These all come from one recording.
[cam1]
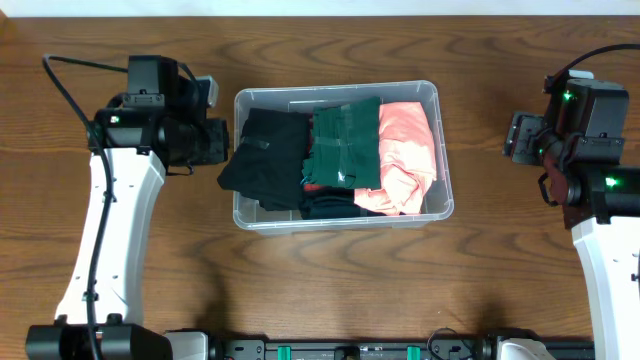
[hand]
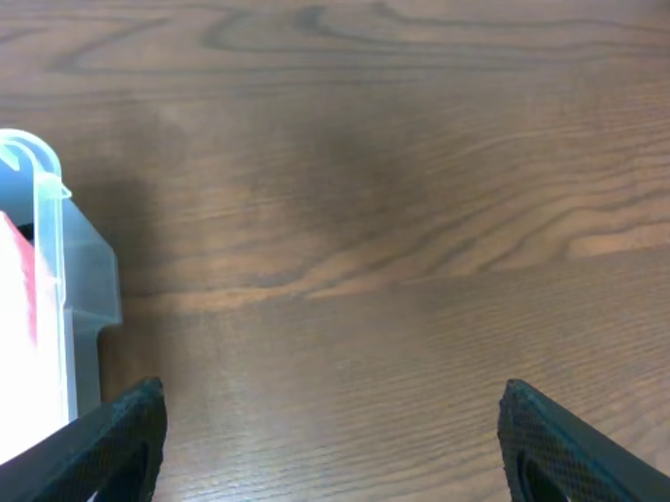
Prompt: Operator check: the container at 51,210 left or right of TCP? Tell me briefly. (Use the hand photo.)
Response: Left for the container at 51,210.

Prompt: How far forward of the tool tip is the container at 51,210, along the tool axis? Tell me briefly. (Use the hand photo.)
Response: About 14.5 centimeters along the axis.

